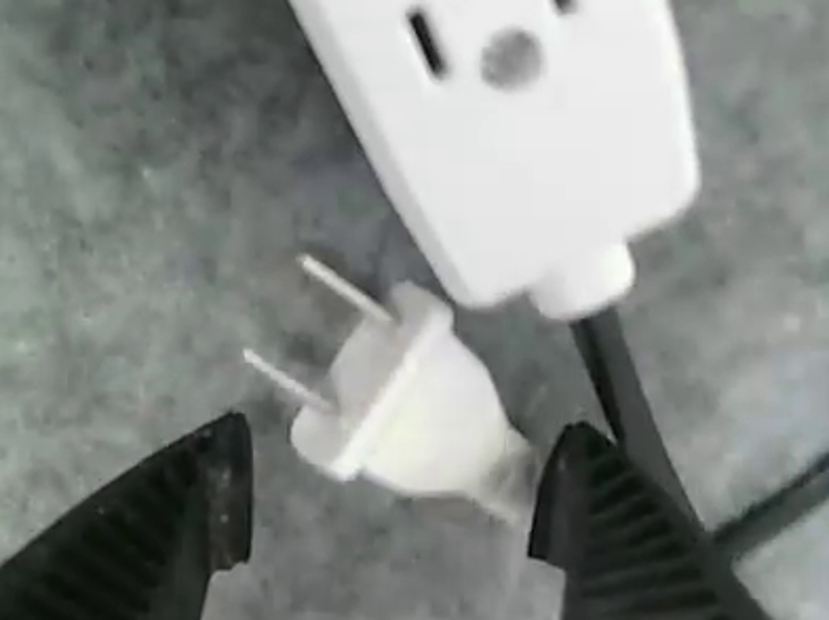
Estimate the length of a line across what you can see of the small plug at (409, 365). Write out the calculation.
Actual size ≈ 2.3 cm
Endpoints: (371, 480), (434, 294)
Size in the image = √((434 - 371)² + (480 - 294)²) = 196 px
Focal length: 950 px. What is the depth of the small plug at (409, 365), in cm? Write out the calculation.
Depth = focal length × actual size / size in the image = 950 × 2.3 / 196 = 11.1 cm
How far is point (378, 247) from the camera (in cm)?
11.4
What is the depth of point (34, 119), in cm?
10.7
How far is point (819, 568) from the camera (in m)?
0.136
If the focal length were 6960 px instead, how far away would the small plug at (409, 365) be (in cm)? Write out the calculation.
Depth = focal length × actual size / size in the image = 6960 × 2.3 / 196 = 81.7 cm
